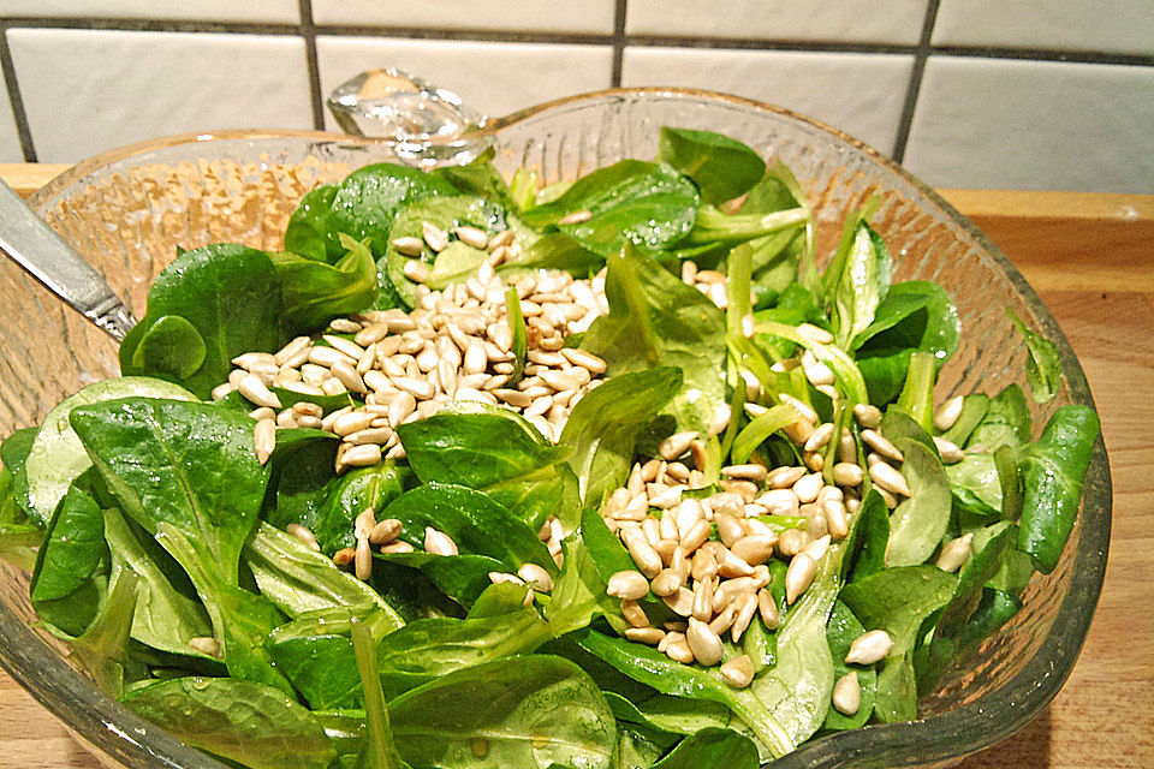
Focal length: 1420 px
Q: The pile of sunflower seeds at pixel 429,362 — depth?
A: Looks like 31.9 centimeters.
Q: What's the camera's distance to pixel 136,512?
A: Maybe 28.1 centimeters.
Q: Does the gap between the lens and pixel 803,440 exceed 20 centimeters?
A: Yep
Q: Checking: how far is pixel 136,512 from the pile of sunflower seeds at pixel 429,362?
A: About 7.3 centimeters, straight-line.
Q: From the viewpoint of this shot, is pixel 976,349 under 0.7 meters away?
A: Yep
